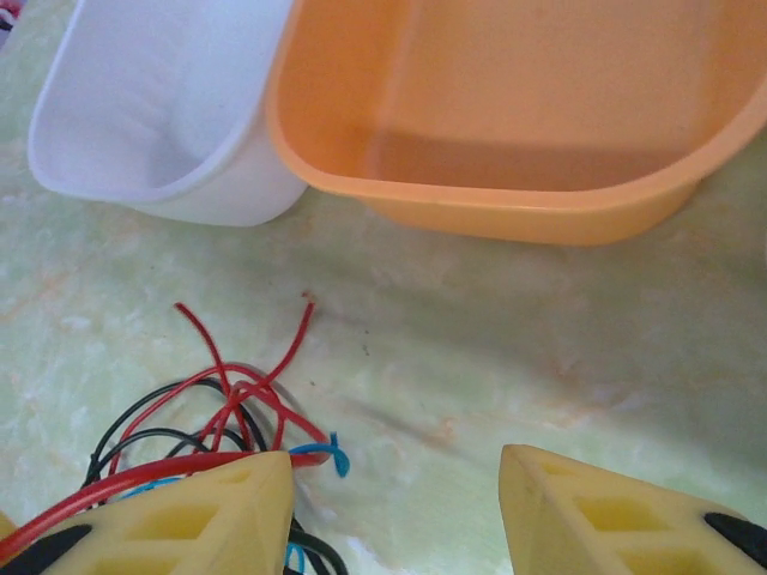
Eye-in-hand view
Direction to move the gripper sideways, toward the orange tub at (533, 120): right.
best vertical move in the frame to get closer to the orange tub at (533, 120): up
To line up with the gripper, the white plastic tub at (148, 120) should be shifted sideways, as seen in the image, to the right.
